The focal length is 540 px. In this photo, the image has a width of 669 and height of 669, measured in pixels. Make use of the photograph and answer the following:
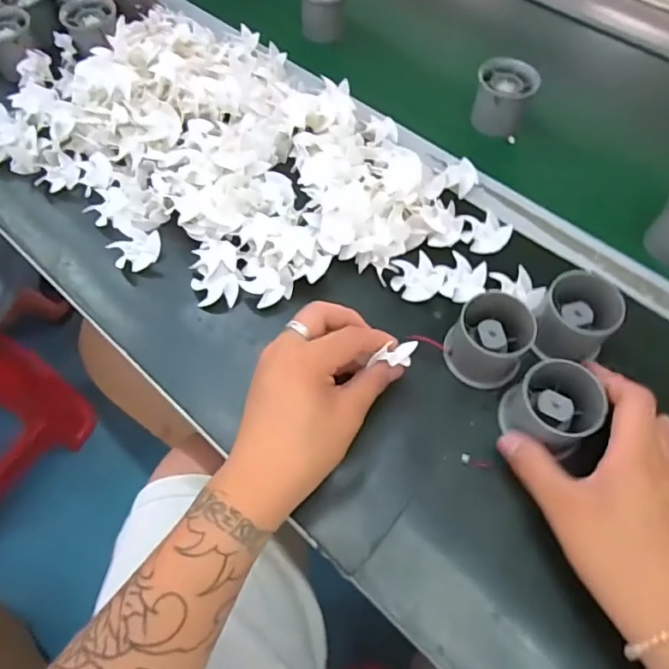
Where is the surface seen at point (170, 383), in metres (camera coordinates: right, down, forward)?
(-0.228, 0.066, 0.761)

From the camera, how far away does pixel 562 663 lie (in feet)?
1.069

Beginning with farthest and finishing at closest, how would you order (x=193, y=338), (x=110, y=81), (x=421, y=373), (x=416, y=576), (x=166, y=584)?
(x=193, y=338)
(x=110, y=81)
(x=421, y=373)
(x=416, y=576)
(x=166, y=584)

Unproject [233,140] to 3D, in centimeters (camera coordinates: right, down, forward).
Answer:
(-8.7, -16.8, 45.4)

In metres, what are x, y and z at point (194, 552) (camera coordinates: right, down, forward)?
(-0.078, 0.121, 0.311)

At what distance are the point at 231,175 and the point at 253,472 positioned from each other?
0.843 feet

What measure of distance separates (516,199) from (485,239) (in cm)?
6.8

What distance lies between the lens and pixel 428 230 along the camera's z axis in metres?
0.447

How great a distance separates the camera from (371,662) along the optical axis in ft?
2.960

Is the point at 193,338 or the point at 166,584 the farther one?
the point at 193,338

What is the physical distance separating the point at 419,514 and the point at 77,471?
99.3cm

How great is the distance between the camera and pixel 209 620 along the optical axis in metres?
0.309

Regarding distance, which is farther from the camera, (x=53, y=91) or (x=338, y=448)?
(x=53, y=91)

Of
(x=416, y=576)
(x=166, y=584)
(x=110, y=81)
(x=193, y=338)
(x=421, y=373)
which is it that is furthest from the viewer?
(x=193, y=338)

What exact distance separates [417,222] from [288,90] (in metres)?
0.192

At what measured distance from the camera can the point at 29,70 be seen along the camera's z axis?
0.516 meters

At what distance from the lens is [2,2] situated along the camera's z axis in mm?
545

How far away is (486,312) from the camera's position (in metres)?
0.394

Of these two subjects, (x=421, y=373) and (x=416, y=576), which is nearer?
(x=416, y=576)

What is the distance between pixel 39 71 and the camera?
0.520 metres

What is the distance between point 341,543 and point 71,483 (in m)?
0.974

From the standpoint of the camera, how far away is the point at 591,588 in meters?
0.317

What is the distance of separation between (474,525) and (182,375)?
0.509 meters
